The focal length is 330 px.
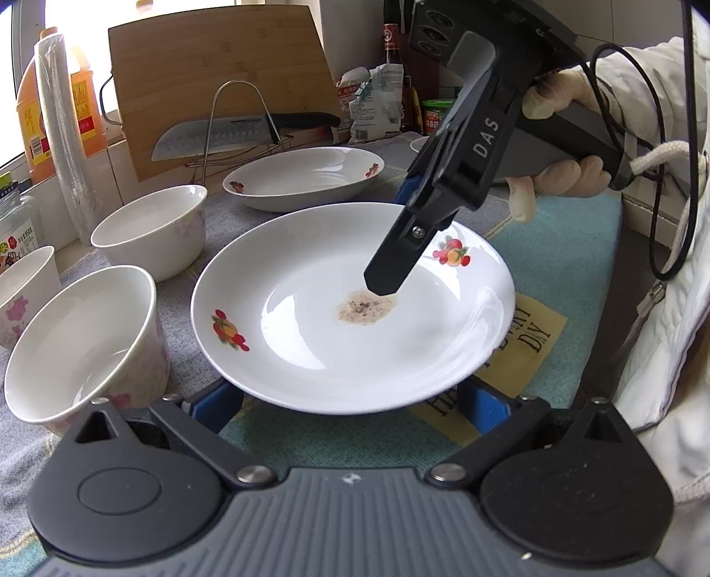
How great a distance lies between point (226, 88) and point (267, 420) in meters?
0.45

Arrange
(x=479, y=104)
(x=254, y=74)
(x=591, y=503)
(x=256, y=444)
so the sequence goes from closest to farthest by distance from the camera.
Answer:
(x=591, y=503) < (x=479, y=104) < (x=256, y=444) < (x=254, y=74)

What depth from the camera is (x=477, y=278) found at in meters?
0.19

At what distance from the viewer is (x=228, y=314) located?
18.8 cm

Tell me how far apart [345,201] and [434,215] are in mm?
214

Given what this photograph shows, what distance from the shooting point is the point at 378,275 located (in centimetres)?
16.3

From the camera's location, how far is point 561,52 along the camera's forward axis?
4.27 inches

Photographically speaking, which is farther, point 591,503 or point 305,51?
point 305,51

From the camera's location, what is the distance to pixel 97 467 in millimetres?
49

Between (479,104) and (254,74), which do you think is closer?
(479,104)

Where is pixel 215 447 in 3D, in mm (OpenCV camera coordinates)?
(-33, 36, 70)

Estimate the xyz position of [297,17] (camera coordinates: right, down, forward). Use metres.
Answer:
(-0.095, -0.491, 0.420)

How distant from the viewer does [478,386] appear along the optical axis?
0.385 feet

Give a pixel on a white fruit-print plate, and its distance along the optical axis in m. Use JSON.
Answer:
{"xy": [337, 320], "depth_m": 0.196}

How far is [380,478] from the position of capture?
0.06 meters

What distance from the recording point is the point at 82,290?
0.521 feet

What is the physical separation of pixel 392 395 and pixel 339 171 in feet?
1.10

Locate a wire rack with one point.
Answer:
(214, 122)

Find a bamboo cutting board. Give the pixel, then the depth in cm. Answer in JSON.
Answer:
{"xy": [221, 80], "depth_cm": 37.9}

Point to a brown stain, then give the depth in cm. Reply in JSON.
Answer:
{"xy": [364, 306], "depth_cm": 20.4}

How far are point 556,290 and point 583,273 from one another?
0.05 meters
